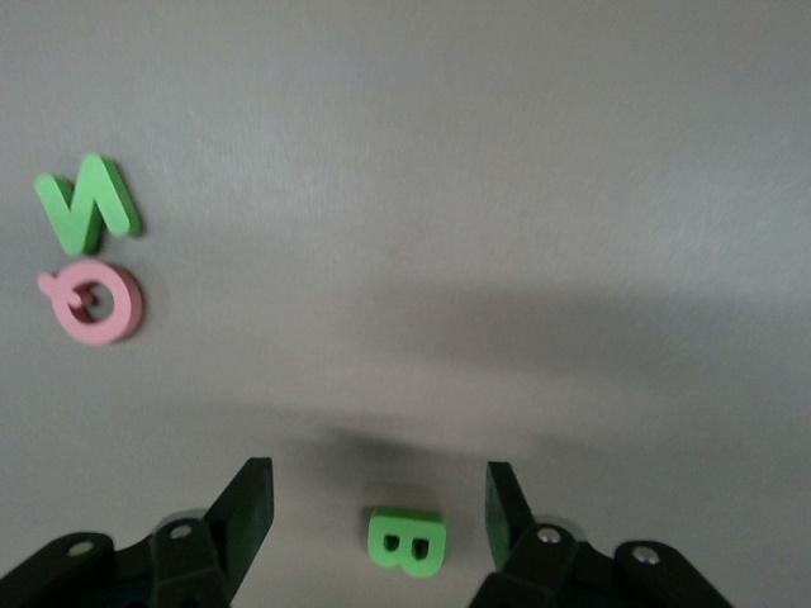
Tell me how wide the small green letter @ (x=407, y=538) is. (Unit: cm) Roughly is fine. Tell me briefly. Something like 3 centimetres.
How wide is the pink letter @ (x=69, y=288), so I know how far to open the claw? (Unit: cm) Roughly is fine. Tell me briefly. Approximately 3 centimetres.
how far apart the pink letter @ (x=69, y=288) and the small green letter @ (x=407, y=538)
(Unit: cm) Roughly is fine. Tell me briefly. About 17 centimetres apart.
